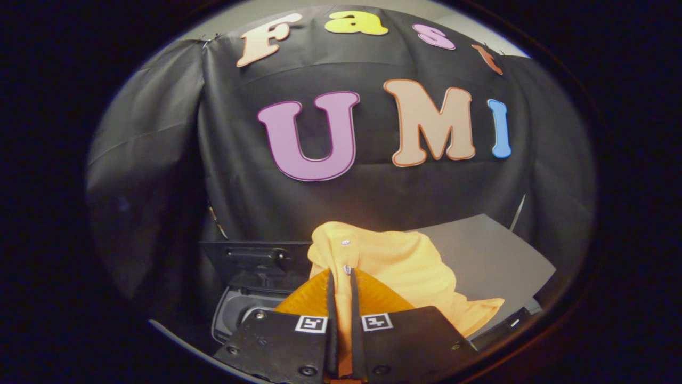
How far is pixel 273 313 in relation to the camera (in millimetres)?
62

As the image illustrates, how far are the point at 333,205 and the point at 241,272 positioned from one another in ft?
1.26

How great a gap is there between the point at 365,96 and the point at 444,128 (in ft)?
0.88

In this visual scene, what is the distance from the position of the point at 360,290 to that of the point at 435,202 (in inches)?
22.41

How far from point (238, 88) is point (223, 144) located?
22.8cm

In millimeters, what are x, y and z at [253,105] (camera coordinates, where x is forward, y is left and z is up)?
(421, 292, 341)

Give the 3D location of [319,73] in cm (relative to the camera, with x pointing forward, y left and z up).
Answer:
(37.5, 7.5, 41.9)

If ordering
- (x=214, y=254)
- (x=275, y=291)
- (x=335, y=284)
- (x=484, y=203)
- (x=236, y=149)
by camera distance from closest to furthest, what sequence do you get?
(x=335, y=284)
(x=214, y=254)
(x=275, y=291)
(x=236, y=149)
(x=484, y=203)

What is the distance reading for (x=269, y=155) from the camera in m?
0.51

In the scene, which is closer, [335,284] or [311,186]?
[335,284]

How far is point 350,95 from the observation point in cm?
39.9

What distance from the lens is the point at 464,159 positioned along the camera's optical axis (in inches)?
19.87

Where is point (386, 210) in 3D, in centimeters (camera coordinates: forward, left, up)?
(58.2, -14.0, -4.4)

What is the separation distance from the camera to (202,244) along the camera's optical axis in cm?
34.5

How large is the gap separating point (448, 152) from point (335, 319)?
23.67 inches

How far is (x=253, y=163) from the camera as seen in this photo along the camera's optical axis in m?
0.52

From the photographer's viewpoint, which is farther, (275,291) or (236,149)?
(236,149)

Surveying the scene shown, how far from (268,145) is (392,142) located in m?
0.39

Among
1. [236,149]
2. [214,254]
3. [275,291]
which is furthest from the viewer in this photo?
[236,149]

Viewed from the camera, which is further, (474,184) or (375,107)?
(474,184)

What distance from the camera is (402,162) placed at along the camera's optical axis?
50.3cm

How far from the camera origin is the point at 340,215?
0.59m

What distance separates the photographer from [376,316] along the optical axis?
0.212 ft
